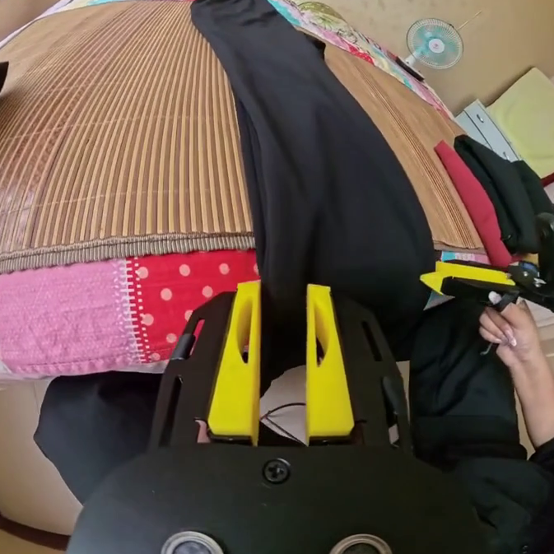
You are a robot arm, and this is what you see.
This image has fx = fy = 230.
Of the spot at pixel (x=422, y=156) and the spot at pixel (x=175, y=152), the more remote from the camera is the spot at pixel (x=422, y=156).
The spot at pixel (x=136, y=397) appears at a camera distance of 6.7 inches.
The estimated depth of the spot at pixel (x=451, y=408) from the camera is 15.5 inches.
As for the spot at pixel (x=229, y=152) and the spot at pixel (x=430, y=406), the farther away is the spot at pixel (x=430, y=406).
